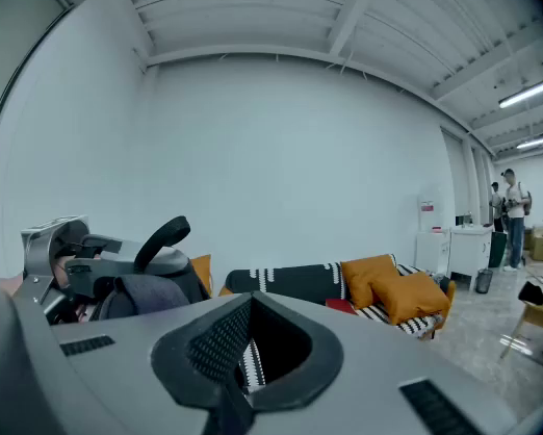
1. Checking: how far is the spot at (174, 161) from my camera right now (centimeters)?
~112.4 centimeters
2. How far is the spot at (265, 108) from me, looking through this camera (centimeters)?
~125.7 centimeters
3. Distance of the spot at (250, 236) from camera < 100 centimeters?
nope
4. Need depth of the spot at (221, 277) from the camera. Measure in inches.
~46.0 inches
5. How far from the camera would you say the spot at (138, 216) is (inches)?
~42.1 inches
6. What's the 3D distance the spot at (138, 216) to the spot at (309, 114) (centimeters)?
~179.7 centimeters
